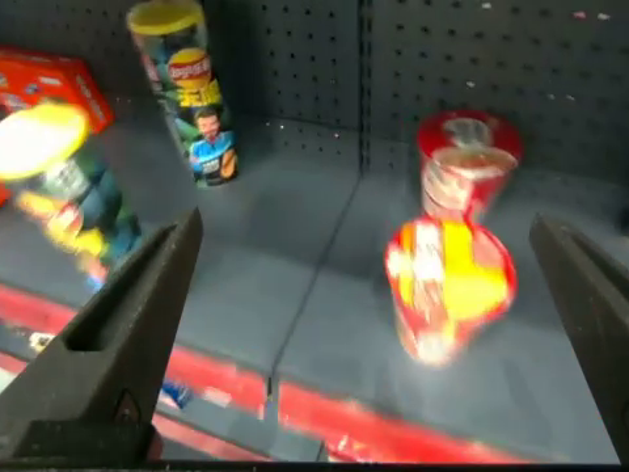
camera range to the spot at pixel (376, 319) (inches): 16.1
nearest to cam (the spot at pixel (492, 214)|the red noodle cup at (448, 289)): red noodle cup at (448, 289)
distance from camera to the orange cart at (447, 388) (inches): not in this picture
